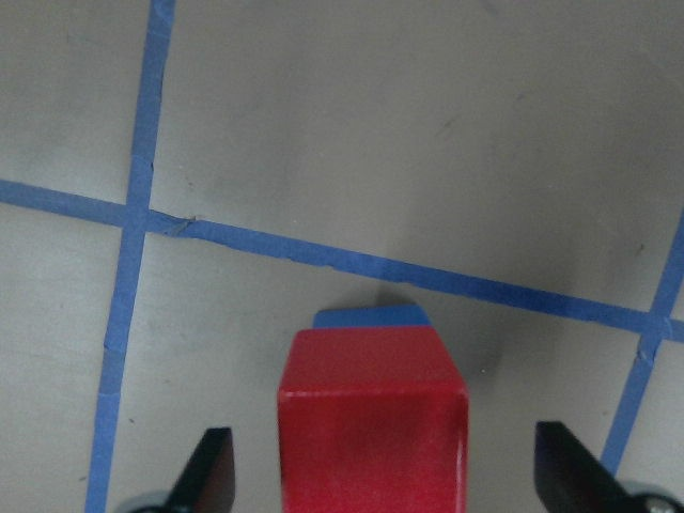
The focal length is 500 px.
Q: Along the viewing direction, how far away is the spot at pixel x=542, y=317?
A: 22.3 centimetres
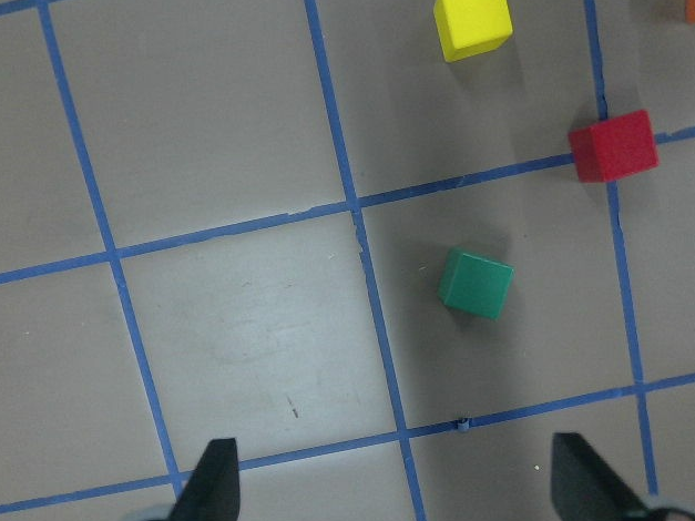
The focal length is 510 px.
Q: Along the viewing direction, how far away is the spot at pixel x=644, y=74?
A: 46.6 centimetres
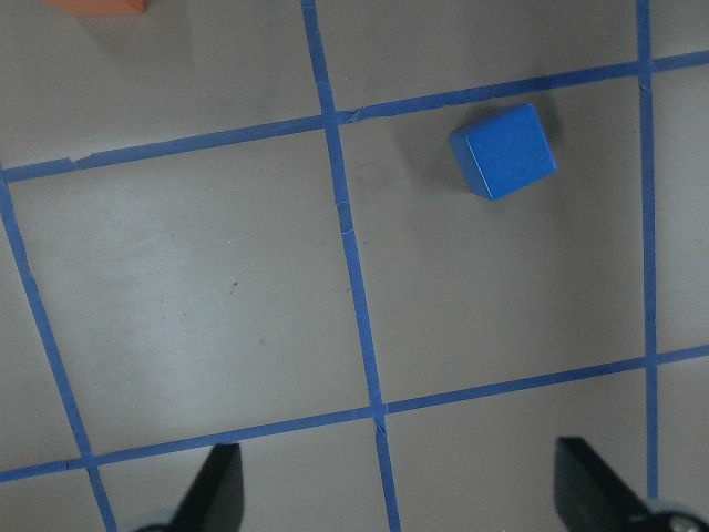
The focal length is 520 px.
Q: Along the viewing direction, how far away is the spot at pixel x=11, y=350?
A: 40.4 centimetres
